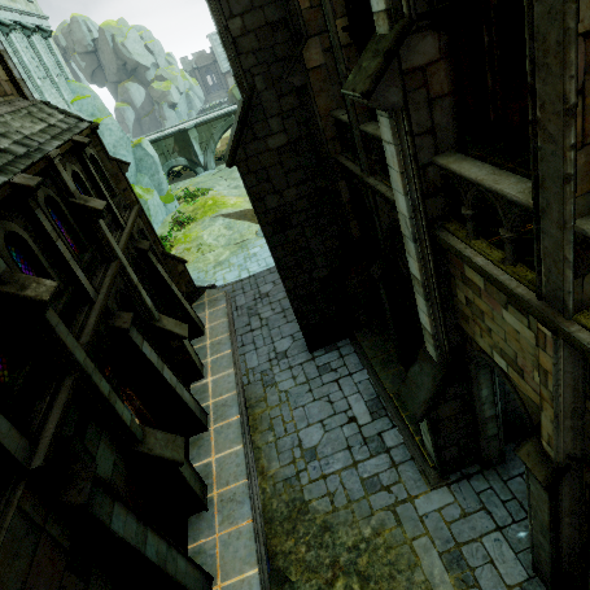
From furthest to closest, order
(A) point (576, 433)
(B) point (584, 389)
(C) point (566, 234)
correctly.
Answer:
(A) point (576, 433), (B) point (584, 389), (C) point (566, 234)

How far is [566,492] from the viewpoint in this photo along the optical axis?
6425 millimetres

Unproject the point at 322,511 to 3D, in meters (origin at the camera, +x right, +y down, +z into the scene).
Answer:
(0.67, 5.31, 11.06)

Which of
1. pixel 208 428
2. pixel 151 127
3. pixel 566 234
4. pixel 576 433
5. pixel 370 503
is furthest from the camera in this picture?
pixel 151 127

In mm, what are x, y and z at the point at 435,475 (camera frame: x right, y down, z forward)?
(3408, 4312, 10720)

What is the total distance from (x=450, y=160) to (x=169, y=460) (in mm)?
9069

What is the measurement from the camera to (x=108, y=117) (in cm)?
2648

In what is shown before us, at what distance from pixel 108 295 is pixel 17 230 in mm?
2946

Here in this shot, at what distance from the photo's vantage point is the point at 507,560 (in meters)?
9.12

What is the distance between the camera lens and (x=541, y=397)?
571 cm

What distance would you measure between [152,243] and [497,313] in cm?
1496

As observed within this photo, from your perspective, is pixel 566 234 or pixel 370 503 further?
pixel 370 503

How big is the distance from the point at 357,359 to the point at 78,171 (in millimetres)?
11202

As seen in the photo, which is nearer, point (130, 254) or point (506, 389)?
point (506, 389)

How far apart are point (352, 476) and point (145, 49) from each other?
231ft

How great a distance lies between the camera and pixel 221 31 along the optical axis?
9.73m

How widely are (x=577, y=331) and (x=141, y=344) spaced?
10.6 m

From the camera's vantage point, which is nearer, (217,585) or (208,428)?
(217,585)

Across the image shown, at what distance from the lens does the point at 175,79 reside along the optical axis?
61.8 meters

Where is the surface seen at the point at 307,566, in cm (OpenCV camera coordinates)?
(29, 606, 1021)

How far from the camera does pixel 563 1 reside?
2.94 meters

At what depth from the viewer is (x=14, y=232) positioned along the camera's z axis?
341 inches

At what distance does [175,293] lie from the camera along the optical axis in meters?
16.7
